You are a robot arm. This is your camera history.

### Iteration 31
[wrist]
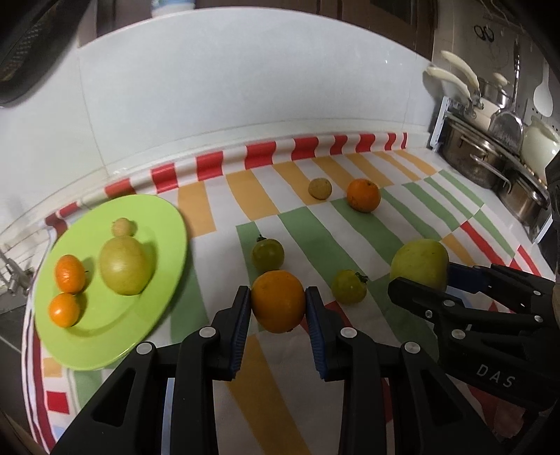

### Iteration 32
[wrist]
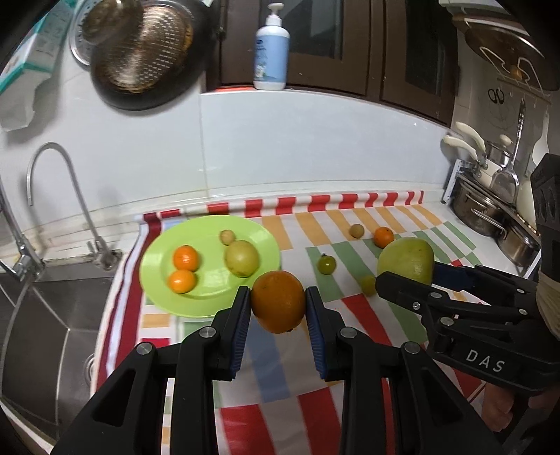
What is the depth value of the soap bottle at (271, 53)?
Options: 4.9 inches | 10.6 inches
10.6 inches
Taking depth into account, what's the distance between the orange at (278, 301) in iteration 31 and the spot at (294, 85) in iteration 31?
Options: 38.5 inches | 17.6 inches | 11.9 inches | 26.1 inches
11.9 inches
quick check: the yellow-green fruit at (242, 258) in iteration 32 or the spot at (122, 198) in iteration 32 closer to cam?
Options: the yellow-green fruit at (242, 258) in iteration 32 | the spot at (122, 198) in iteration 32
the yellow-green fruit at (242, 258) in iteration 32
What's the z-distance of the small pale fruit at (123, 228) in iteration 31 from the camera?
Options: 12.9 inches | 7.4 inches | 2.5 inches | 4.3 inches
7.4 inches
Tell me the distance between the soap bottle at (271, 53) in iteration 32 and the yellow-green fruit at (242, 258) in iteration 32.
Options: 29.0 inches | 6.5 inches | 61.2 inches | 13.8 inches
13.8 inches
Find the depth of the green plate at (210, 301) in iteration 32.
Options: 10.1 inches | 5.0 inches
10.1 inches
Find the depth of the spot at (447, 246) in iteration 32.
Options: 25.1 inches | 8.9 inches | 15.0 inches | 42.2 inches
15.0 inches
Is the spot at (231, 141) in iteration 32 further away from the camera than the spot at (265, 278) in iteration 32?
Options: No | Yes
Yes
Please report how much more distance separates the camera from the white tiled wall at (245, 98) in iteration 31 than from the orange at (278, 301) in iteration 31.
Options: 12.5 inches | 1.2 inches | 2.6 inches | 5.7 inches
5.7 inches
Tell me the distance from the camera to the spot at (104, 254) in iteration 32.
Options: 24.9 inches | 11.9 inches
11.9 inches
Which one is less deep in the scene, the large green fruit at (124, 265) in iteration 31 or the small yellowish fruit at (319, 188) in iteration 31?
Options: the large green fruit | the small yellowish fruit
the large green fruit
